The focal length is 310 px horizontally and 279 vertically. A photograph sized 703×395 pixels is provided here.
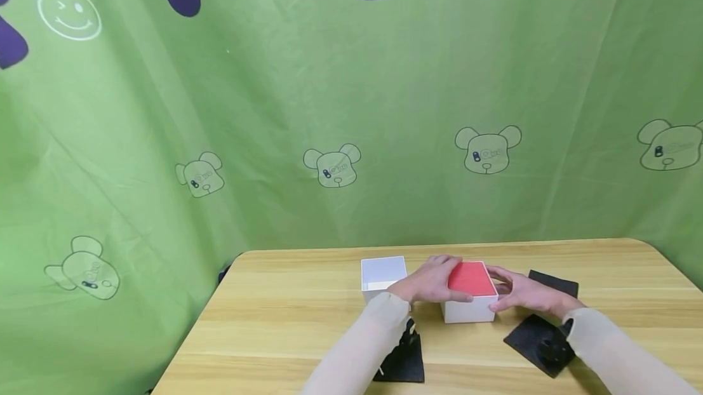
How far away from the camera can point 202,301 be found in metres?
0.73

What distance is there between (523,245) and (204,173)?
0.78 m

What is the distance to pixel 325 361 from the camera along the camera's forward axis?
0.40 metres

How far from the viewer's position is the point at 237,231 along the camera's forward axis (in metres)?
0.83

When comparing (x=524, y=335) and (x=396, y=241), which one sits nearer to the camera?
(x=524, y=335)

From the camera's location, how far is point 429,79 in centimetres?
55.3

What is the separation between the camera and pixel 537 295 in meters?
0.51

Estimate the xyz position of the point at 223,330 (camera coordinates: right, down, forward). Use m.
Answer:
(-0.274, 0.314, 0.653)

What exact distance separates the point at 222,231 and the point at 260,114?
0.37 metres

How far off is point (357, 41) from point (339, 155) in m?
0.24

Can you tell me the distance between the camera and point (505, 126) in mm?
586

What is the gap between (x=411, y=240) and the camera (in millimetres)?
796

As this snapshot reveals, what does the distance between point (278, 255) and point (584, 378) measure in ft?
2.25

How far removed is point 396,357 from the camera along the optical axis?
52.7cm

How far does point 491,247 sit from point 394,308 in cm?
40.8

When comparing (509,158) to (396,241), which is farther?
(396,241)

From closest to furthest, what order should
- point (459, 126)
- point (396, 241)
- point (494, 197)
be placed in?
point (459, 126) < point (494, 197) < point (396, 241)

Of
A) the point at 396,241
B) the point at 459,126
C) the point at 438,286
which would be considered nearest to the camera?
the point at 438,286

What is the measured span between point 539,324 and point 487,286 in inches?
5.00

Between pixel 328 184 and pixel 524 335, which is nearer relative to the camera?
pixel 524 335

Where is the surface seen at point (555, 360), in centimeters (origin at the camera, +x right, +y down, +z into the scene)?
(31.0, 27.6, 47.0)

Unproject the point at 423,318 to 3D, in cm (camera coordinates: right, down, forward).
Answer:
(14.2, 26.5, 60.5)

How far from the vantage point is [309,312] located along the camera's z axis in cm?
67.3
